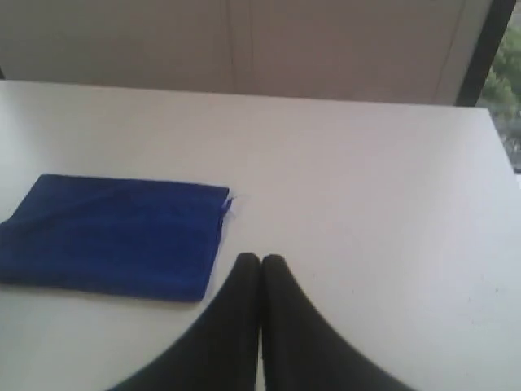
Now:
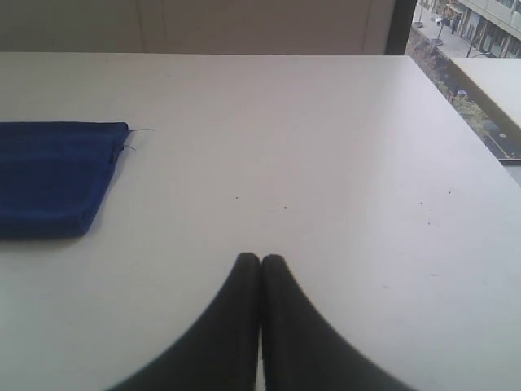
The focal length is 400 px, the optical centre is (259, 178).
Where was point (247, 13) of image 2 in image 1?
[333, 37]
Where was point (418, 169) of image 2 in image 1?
[474, 261]
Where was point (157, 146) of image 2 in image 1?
[252, 212]
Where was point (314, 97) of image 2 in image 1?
[388, 164]
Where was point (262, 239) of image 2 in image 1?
[333, 320]
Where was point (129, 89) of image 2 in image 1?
[228, 143]
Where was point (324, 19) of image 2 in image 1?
[409, 43]
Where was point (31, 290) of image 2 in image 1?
[169, 344]
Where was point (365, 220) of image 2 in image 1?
[419, 312]
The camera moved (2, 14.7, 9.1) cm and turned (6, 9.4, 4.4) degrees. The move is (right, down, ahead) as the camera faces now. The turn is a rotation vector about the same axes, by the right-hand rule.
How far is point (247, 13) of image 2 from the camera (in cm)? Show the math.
In image 1: (333, 37)
Lens distortion: small
With the camera's turn undone = (333, 37) rotated by (-6, -9.4, -4.4) degrees = (256, 82)
Parallax in y = 82 - 13 = 69 px
Pixels from centre = 82 - 178 = -96 px
Depth = (focal length * move down - pixels from centre * move ahead) / parallax = (400 * 14.7 - (-96) * 9.1) / 69 = (5880 - (-873.6)) / 69 = 6753.6 / 69 = 97.9 cm
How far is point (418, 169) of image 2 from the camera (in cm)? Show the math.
In image 1: (474, 261)
Lens distortion: small
With the camera's turn undone = (474, 261) rotated by (-6, -9.4, -4.4) degrees = (407, 284)
Parallax in y = 284 - 169 = 115 px
Pixels from centre = 284 - 178 = 106 px
Depth = (focal length * move down - pixels from centre * move ahead) / parallax = (400 * 14.7 - 106 * 9.1) / 115 = (5880 - 964.6) / 115 = 4915.4 / 115 = 42.7 cm
